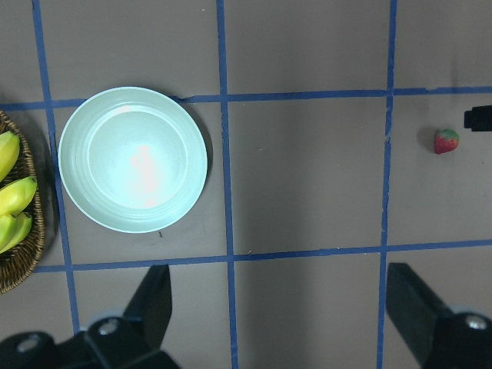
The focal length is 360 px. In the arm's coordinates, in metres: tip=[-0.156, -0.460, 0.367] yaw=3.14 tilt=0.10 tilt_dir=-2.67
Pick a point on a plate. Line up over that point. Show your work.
Plate: pixel (132, 153)
Going straight down, the gripper lands at: (243, 170)
Gap right in the image: about -0.153 m
Gap up in the image: about 0.029 m
Image right, in the arm's axes = (cos(yaw), sin(yaw)) = (cos(3.14), sin(3.14)) = (-1.000, 0.002)
Image up, in the arm's axes = (-sin(yaw), cos(yaw)) = (-0.002, -1.000)
Move = gap right * image right + gap up * image up = -0.153 * (-1.000, 0.002) + 0.029 * (-0.002, -1.000) = (0.153, -0.029) m
Target = tip + move = (-0.156, -0.460) + (0.153, -0.029) = (-0.003, -0.489) m
Distance to move = sqrt(0.153^2 + (-0.029)^2) = 0.156 m
Lined up before the move (within 0.02 m)? 0.156 >= 0.02, so no
